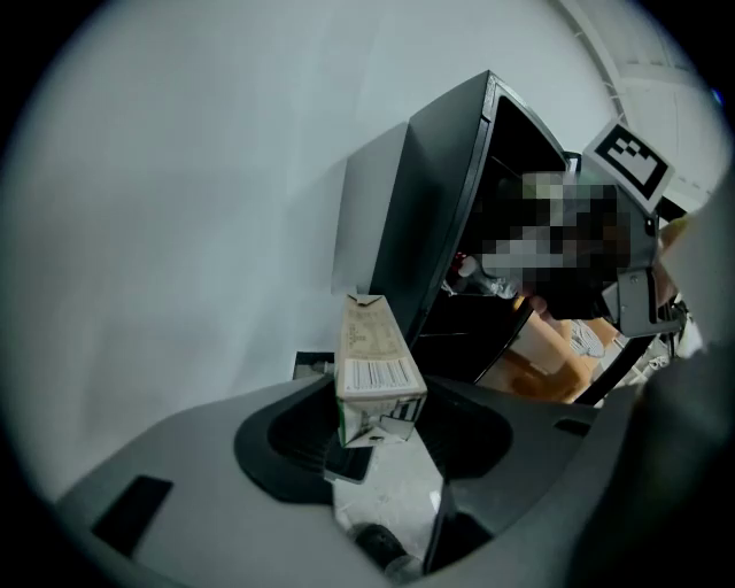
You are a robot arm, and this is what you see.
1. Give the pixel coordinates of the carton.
(370, 350)
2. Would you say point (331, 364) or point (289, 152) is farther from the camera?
point (331, 364)
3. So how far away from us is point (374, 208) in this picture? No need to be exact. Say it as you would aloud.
five hundred seventy-five millimetres
